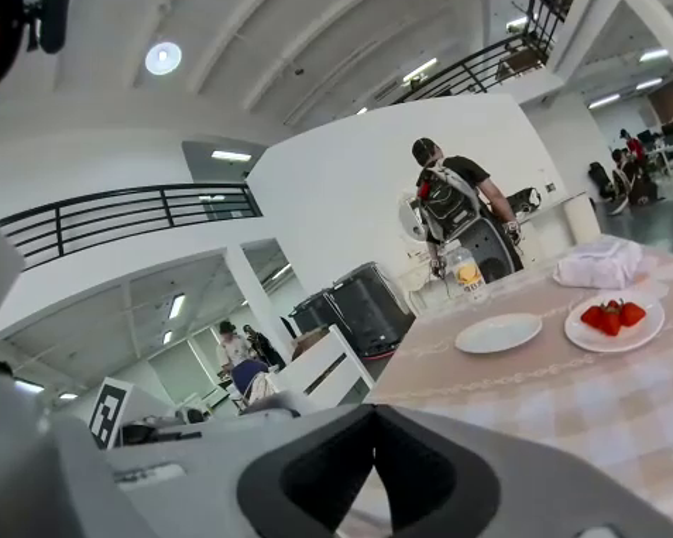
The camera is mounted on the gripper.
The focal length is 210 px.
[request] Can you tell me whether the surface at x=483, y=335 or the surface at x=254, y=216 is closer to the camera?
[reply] the surface at x=483, y=335
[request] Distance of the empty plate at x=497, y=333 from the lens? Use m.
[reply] 0.31 m
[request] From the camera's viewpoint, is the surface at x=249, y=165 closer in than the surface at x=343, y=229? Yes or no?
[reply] no
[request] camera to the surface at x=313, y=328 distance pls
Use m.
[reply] 2.70 m
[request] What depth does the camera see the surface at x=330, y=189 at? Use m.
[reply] 2.87 m
